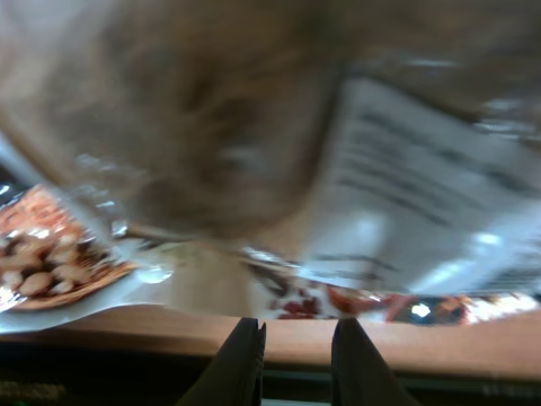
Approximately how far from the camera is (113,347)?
18.4 centimetres

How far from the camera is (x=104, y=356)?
18.7 centimetres

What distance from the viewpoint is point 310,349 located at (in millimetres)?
161

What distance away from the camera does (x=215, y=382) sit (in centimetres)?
6.2

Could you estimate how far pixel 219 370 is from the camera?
6.6cm

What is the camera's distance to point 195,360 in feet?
0.588

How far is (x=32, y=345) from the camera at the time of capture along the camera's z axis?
191 mm

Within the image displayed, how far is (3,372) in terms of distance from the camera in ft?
0.620

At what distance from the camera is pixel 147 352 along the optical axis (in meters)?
0.182
